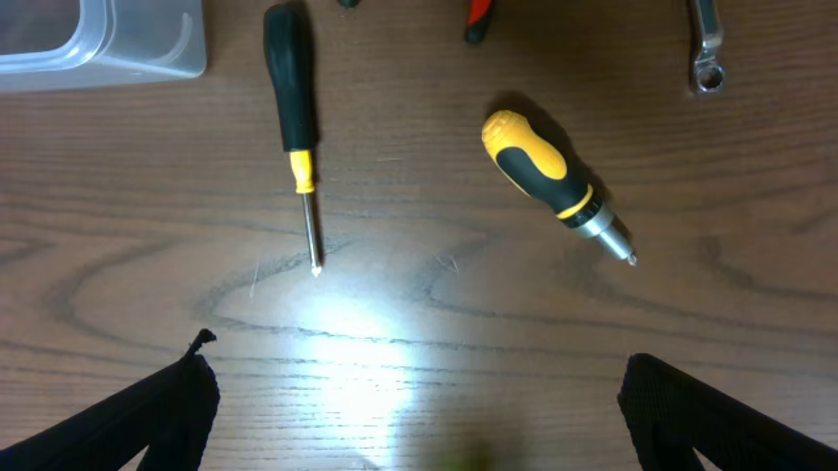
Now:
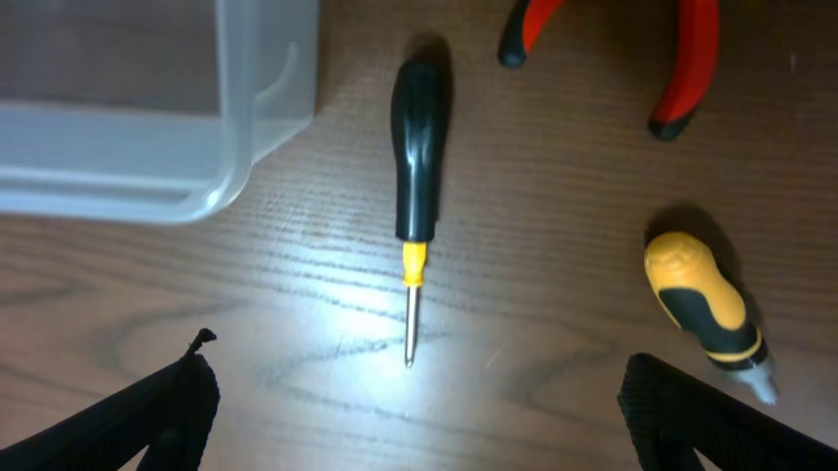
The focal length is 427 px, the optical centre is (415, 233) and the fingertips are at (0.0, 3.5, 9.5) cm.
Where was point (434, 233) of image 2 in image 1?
[318, 150]
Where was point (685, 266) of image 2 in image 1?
[503, 128]
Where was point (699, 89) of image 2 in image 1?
out of view
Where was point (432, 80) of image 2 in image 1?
[288, 19]
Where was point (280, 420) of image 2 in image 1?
[218, 353]
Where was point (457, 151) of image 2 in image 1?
[325, 80]
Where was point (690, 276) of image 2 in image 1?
[509, 136]
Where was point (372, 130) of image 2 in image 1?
[256, 72]
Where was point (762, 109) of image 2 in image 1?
[546, 11]
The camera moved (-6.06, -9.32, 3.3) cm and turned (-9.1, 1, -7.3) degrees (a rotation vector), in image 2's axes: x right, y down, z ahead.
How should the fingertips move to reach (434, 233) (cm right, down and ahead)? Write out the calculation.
Same point in image 1: (318, 150)
Lens distortion: small
Corrected for the turn = (318, 150) rotated by (9.1, -1, 7.3) degrees = (322, 63)
Shift in y = 63 - 233 = -170 px
Pixels from centre = 63 - 233 = -170 px
Depth = (focal length * move down - pixels from centre * move ahead) / shift = (427 * (-9.32) - (-170) * 3.3) / (-170) = (-3979.64 - (-561)) / (-170) = -3418.64 / (-170) = 20.1 cm
Right of the camera = (x - centre x) * depth / focal length = (434 - 415) * 20.1 / 427 = 0.9 cm
Down from the camera = (y - centre y) * depth / focal length = (233 - 233) * 20.1 / 427 = 0.0 cm
Offset = (right, down, depth) - fingertips = (0.9, 0.0, 20.1) - (0.0, 3.5, 9.5) = (0.9, -3.5, 10.6) cm
Would the fingertips close on that exact spot? no
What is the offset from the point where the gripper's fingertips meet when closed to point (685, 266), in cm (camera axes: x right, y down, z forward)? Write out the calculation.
Same point in image 1: (503, 128)
Lens distortion: small
Corrected for the turn = (503, 128) rotated by (9.1, -1, 7.3) degrees = (517, 66)
Shift in y = 66 - 266 = -200 px
Pixels from centre = 66 - 233 = -167 px
Depth = (focal length * move down - pixels from centre * move ahead) / shift = (427 * (-9.32) - (-167) * 3.3) / (-200) = (-3979.64 - (-551.1)) / (-200) = -3428.54 / (-200) = 17.1 cm
Right of the camera ≈ 11.0 cm
Down from the camera ≈ 1.3 cm
Offset = (right, down, depth) - fingertips = (11.0, 1.3, 17.1) - (0.0, 3.5, 9.5) = (11.0, -2.2, 7.6) cm
Would the fingertips close on that exact spot? no
